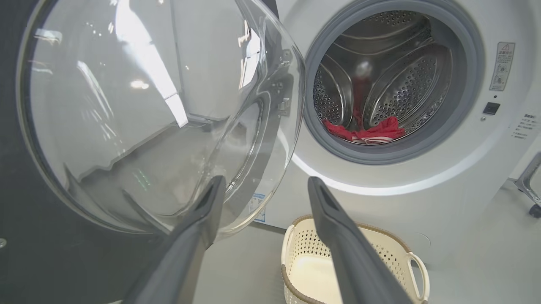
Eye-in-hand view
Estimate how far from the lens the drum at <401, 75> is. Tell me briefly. About 22.5 inches.
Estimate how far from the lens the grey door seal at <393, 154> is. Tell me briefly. About 16.9 inches.
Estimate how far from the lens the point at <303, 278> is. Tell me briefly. About 20.1 inches.
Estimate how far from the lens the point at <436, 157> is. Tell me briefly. About 16.1 inches.
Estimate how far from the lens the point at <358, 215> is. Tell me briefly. About 20.0 inches.
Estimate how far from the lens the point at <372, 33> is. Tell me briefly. About 21.3 inches.
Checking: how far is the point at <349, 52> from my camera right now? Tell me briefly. 25.0 inches, roughly.
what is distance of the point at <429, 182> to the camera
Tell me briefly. Estimated at 16.8 inches.
